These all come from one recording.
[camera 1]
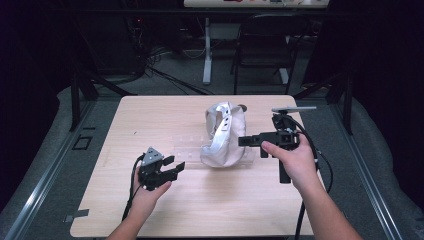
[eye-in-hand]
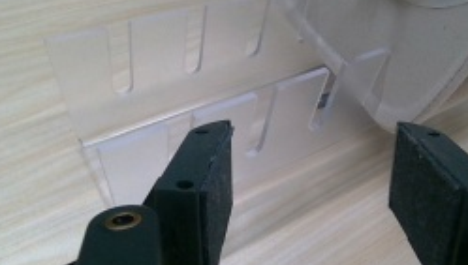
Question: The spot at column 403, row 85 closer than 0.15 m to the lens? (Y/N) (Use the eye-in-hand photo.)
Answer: N

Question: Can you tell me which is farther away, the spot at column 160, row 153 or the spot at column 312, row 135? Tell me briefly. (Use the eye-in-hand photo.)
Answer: The spot at column 312, row 135 is the farther one.

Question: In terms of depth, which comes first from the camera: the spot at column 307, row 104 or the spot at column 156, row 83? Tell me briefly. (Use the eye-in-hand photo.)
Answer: The spot at column 307, row 104 is in front.

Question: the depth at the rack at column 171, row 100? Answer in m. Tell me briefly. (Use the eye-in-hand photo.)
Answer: About 0.240 m from the camera.

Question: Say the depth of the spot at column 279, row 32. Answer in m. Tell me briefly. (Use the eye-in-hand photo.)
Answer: That's 0.248 m.

